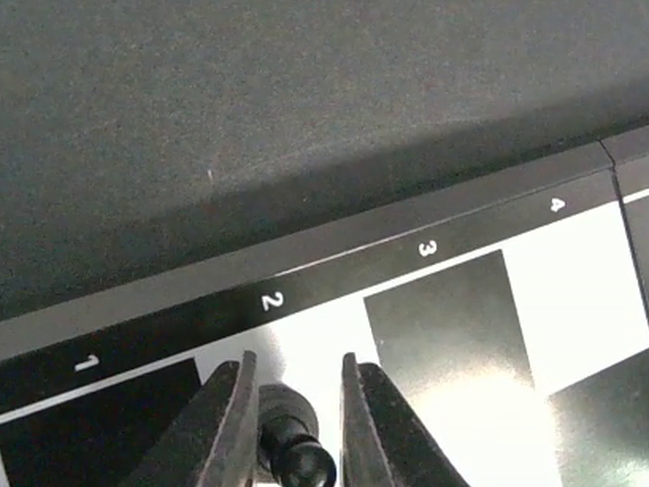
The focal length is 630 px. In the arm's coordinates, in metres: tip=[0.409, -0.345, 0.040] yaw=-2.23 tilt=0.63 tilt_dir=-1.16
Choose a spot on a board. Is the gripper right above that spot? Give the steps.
Board: at (606, 383)
Spot straight below the gripper: (279, 379)
Gap right in the image: about 0.071 m
Gap up in the image: about -0.005 m
Image right, in the arm's axes = (cos(yaw), sin(yaw)) = (cos(-2.23), sin(-2.23)) = (-0.612, -0.790)
Image up, in the arm's axes = (-sin(yaw), cos(yaw)) = (0.790, -0.612)
Move = gap right * image right + gap up * image up = 0.071 * (-0.612, -0.790) + (-0.005) * (0.790, -0.612) = (-0.047, -0.053) m
Goal = tip + move = (0.409, -0.345) + (-0.047, -0.053) = (0.362, -0.398) m
Distance to move = sqrt((-0.047)^2 + (-0.053)^2) = 0.071 m
Lined up (within 0.02 m)? 0.071 >= 0.02, so no
